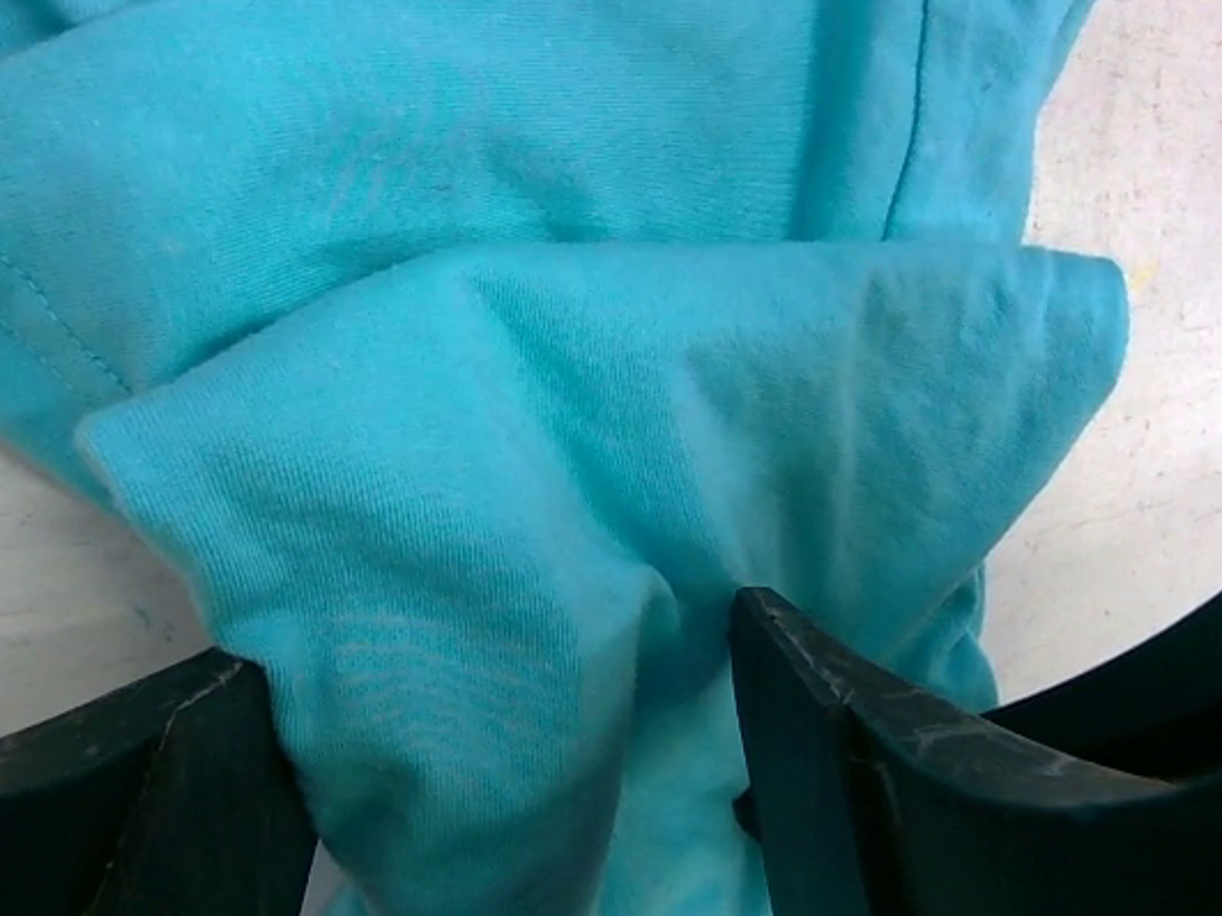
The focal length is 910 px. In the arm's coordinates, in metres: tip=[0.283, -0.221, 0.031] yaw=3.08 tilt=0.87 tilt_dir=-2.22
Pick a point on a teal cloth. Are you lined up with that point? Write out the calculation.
Teal cloth: pixel (493, 300)
Going straight down, the gripper lands at: (539, 605)
Offset right in the image ≈ -0.014 m
Offset up in the image ≈ 0.048 m
Image right, in the arm's axes = (cos(yaw), sin(yaw)) = (cos(3.08), sin(3.08)) = (-0.998, 0.062)
Image up, in the arm's axes = (-sin(yaw), cos(yaw)) = (-0.062, -0.998)
Move = offset right * image right + offset up * image up = -0.014 * (-0.998, 0.062) + 0.048 * (-0.062, -0.998) = (0.011, -0.049) m
Goal = tip + move = (0.283, -0.221) + (0.011, -0.049) = (0.294, -0.270) m
Length of the move = sqrt(0.011^2 + (-0.049)^2) = 0.050 m
Lined up (within 0.02 m)? 0.050 >= 0.02, so no
